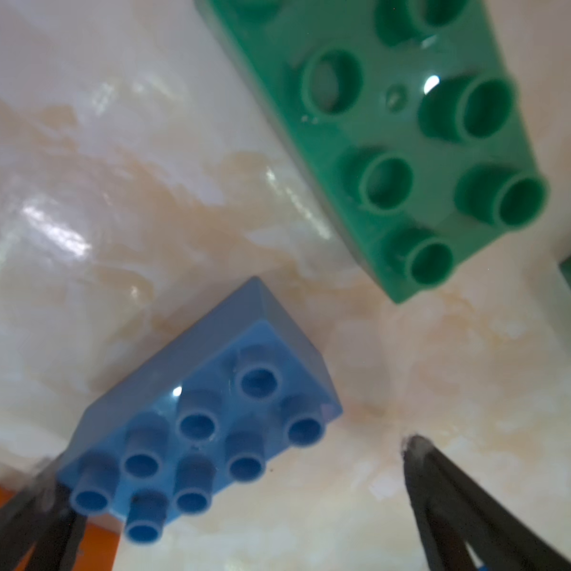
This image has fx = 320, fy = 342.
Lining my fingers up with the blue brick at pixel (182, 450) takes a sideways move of 16 mm left.
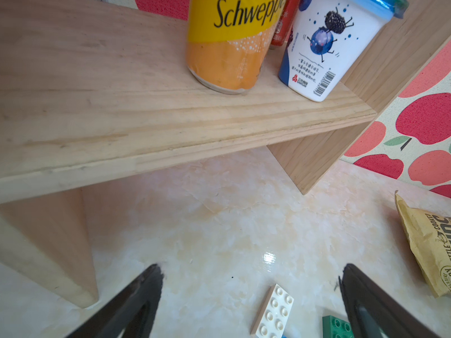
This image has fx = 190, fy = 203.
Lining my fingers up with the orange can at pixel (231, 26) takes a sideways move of 14 mm left.
